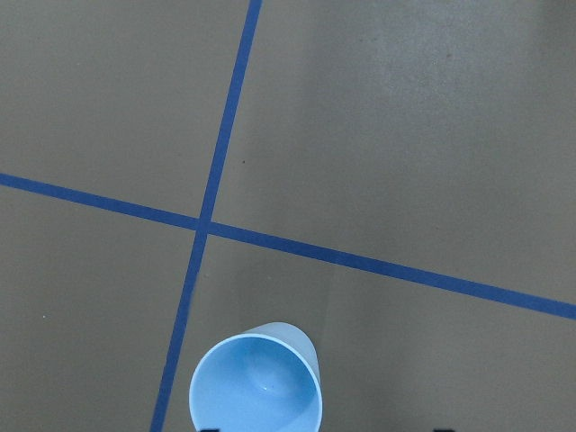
Operator: Estimate depth: pixel <27, 149>. Measure in inches. Roughly is fine.
Robot: 14 inches.
Operator: How far off is pixel <323, 287> from whoever took this picture in inches? Roughly is fine.
Robot: 12 inches.
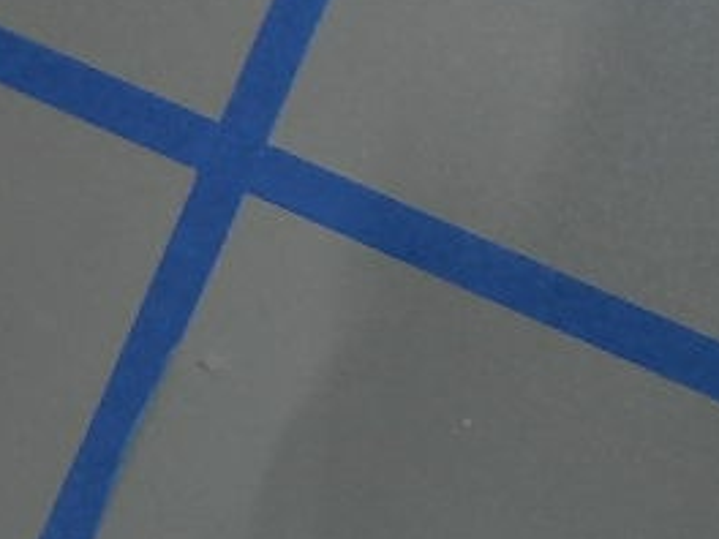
Operator: Estimate depth: pixel <456, 442>. Measure in inches. Roughly is fine.
Robot: 9 inches.
Operator: How far off is pixel <401, 232> from whoever took this picture in inches? Roughly is fine.
Robot: 9 inches.
